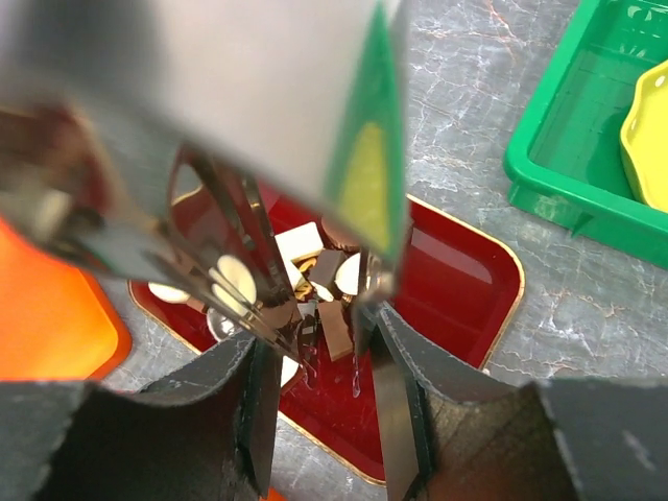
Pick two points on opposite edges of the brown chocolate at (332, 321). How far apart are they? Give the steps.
Physical size ≈ 3.6 cm
Edges: (328, 302), (342, 356)
Apparent size = √((342 - 328)² + (356 - 302)²) = 56 px
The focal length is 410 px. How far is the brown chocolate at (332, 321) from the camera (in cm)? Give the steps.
Depth = focal length × physical size / apparent size = 410 × 3.6 / 56 = 26.4 cm
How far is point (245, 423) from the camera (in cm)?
8.2
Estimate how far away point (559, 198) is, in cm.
23.5
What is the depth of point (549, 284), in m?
0.271
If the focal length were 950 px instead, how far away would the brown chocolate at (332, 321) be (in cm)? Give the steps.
Depth = focal length × physical size / apparent size = 950 × 3.6 / 56 = 61.1 cm
